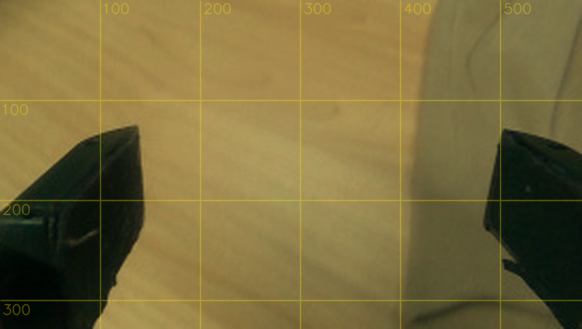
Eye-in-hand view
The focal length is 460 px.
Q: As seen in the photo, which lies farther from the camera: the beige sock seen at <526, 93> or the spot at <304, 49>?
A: the spot at <304, 49>
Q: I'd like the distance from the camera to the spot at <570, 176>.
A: 3.0 in
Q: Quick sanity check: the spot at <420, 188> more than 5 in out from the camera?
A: yes
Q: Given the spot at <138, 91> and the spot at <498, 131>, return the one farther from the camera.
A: the spot at <138, 91>
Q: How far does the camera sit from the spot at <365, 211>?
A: 7.9 in
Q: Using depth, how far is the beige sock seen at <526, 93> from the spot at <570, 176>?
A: 5.7 in
